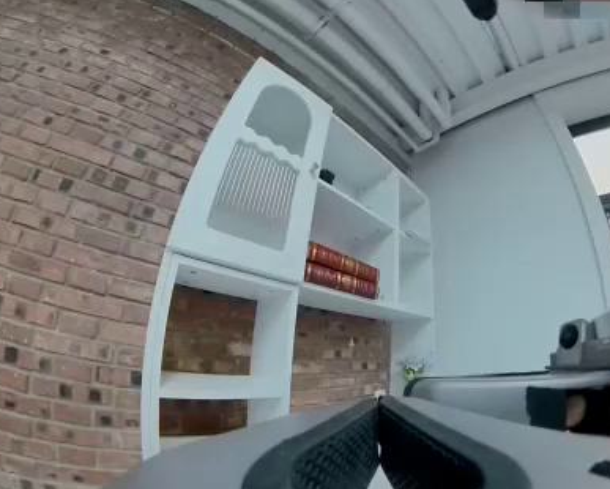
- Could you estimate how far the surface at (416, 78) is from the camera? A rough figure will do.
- Measured from the camera, the surface at (416, 78) is 45 inches away.
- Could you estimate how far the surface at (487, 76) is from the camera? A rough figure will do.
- Measured from the camera, the surface at (487, 76) is 49 inches away.
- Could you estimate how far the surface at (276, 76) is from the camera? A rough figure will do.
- Measured from the camera, the surface at (276, 76) is 28 inches away.
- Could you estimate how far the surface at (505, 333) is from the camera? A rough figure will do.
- Measured from the camera, the surface at (505, 333) is 30 inches away.
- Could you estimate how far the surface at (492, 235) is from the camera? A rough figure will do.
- Measured from the camera, the surface at (492, 235) is 38 inches away.
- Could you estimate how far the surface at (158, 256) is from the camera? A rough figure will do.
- Measured from the camera, the surface at (158, 256) is 28 inches away.
